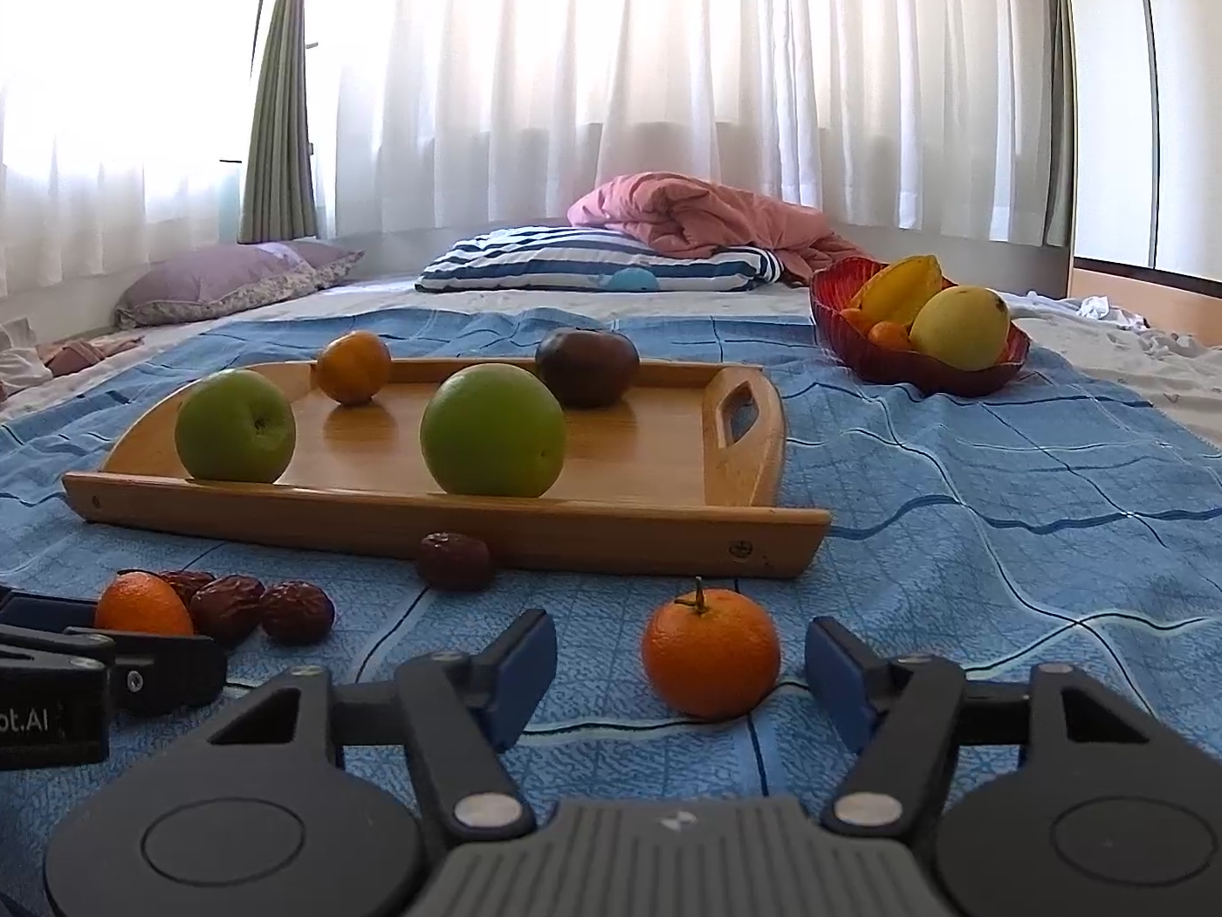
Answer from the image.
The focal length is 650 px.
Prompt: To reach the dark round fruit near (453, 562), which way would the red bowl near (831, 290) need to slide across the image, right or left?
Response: left

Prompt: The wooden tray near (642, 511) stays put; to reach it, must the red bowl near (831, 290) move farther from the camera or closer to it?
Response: closer

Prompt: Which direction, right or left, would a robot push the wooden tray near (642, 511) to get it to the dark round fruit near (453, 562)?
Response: left

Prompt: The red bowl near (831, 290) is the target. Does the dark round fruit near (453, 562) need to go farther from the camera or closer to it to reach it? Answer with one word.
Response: farther

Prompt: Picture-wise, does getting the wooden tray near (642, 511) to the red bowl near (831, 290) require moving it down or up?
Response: up

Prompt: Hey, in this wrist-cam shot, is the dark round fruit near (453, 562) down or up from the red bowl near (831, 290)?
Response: down

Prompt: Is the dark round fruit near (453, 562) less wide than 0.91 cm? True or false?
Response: false

